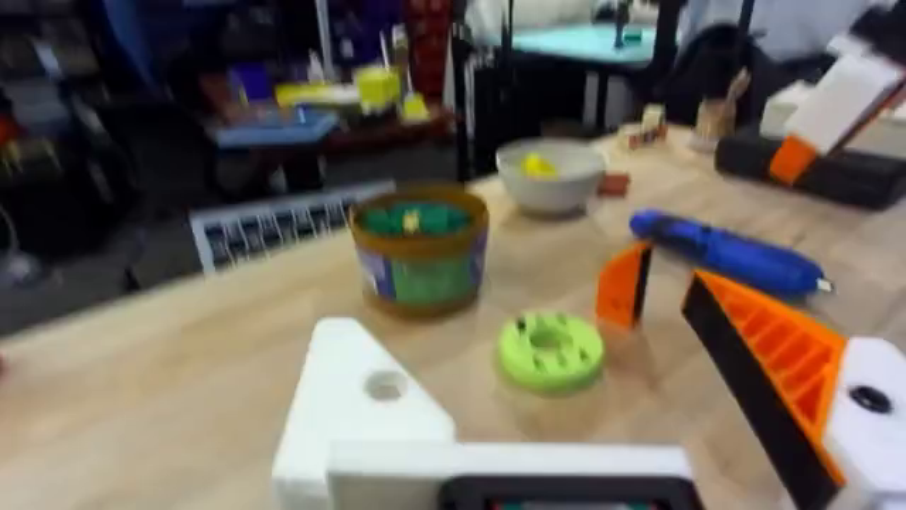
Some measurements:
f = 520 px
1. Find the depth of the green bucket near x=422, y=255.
Somewhere near 46.2 centimetres.
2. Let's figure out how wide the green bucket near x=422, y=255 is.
Probably around 12.5 centimetres.
